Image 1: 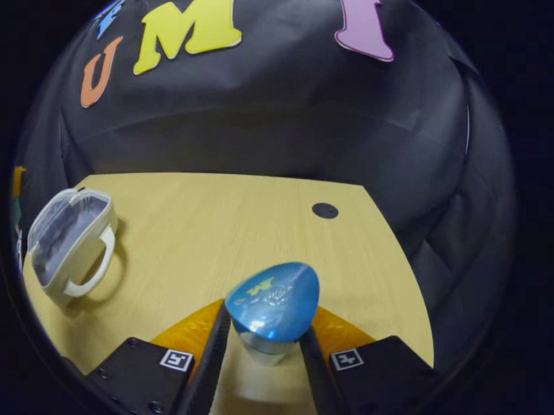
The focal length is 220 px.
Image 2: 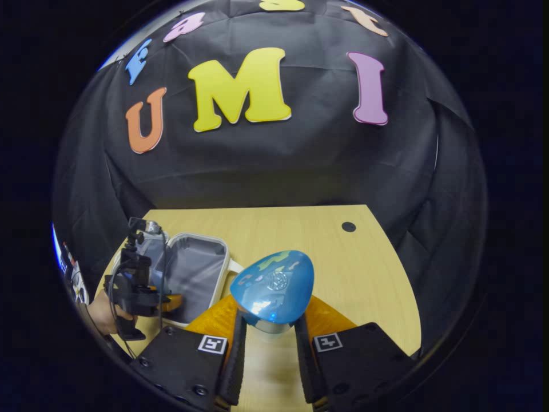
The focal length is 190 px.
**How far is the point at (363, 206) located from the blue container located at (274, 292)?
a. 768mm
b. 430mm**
a

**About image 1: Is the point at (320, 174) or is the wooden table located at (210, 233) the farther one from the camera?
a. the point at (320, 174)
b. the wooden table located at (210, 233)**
a

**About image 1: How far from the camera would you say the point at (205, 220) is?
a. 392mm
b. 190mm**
a

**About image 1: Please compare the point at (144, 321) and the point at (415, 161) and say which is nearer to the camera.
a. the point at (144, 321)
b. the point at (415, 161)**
a

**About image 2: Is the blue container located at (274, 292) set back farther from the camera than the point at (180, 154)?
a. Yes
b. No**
b

